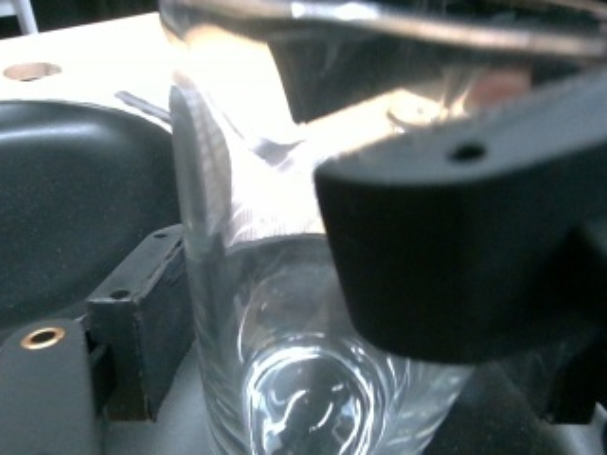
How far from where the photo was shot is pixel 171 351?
83mm

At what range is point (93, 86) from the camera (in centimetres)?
37.3

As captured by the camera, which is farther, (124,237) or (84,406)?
(124,237)

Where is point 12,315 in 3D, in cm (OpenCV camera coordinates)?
(-13.1, 4.0, 18.0)

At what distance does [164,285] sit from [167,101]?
0.33m

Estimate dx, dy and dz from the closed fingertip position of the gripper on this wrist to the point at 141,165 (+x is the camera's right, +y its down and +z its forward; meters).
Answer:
(-0.115, -0.049, 0.159)

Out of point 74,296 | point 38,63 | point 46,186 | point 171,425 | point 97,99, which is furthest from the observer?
point 38,63

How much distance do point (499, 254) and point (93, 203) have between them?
247mm

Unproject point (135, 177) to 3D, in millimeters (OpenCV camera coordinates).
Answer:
(-110, -33, 267)

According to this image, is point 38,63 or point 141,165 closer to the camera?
point 141,165

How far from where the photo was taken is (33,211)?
234mm

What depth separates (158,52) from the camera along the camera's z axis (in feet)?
1.49

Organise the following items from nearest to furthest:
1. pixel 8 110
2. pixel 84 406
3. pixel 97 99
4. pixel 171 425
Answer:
pixel 84 406 → pixel 171 425 → pixel 8 110 → pixel 97 99

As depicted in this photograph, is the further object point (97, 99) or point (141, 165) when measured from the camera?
point (97, 99)

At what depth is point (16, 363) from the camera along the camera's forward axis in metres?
0.06

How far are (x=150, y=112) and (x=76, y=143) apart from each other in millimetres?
82

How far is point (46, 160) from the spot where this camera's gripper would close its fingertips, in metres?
0.24

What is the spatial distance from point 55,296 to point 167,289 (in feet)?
0.48

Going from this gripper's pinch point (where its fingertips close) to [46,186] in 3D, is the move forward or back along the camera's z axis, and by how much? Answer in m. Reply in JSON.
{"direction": "forward", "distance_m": 0.137}

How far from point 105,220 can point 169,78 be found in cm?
22.4

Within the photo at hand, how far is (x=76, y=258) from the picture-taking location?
0.698ft

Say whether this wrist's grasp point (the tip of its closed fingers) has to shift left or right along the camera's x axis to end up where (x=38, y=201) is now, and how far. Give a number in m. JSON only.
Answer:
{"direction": "left", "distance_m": 0.164}

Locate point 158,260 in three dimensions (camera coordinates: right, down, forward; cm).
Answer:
(-2.9, 0.7, 8.2)

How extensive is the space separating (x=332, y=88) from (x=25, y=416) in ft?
0.23

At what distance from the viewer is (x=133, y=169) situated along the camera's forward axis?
0.27m

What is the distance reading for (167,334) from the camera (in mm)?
81

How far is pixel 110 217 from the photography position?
0.24 metres
